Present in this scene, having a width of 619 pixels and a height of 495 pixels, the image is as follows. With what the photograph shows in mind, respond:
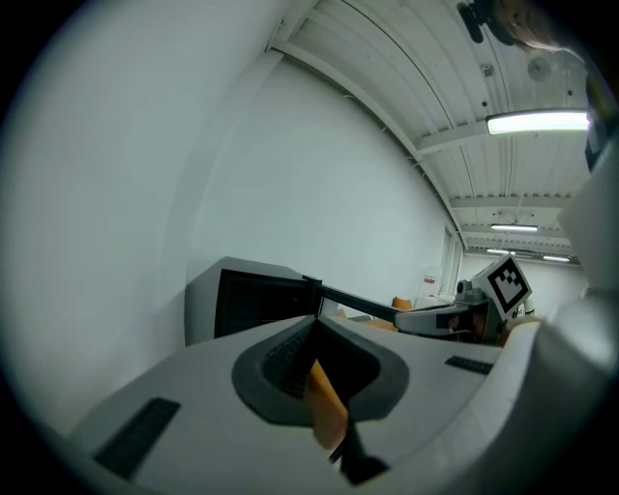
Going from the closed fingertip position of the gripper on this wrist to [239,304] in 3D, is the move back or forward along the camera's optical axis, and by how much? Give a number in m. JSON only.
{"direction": "forward", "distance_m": 0.364}

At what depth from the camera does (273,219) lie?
857mm

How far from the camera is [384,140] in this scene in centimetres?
138.1

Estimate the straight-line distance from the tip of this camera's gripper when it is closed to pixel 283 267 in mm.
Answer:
763

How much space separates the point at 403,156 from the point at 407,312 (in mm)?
2228

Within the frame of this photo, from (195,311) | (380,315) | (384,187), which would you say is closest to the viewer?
(380,315)

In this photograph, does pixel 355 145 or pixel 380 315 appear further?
pixel 355 145

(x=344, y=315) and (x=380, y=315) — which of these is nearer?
(x=380, y=315)

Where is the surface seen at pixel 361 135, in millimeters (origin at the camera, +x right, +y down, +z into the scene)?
(479, -1069, 1191)

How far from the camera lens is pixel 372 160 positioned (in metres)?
1.281

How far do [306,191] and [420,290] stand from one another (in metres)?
2.312

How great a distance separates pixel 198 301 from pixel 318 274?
784 millimetres

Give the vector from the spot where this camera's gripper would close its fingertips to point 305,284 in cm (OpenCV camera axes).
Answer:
(-3.7, 11.2, 48.9)

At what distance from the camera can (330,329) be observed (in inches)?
3.52

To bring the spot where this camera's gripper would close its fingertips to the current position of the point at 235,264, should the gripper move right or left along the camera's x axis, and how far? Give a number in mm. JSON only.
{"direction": "left", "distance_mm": 327}

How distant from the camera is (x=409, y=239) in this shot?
5.616 feet

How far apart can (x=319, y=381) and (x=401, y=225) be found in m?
1.720

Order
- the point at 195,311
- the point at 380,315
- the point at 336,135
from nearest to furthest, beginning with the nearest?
the point at 380,315 < the point at 195,311 < the point at 336,135

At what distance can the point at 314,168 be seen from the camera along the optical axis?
3.185 feet

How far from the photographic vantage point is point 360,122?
3.873 feet

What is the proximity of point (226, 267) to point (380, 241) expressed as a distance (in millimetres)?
1354

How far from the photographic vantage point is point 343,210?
1125mm

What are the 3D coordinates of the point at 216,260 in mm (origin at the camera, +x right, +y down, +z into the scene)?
(-518, 83, 707)

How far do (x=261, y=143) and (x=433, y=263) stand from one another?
3212 millimetres

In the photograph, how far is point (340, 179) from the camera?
1.094m

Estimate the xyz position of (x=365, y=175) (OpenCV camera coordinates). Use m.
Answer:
(0.489, -0.645, 1.231)

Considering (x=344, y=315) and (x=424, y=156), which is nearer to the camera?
(x=344, y=315)
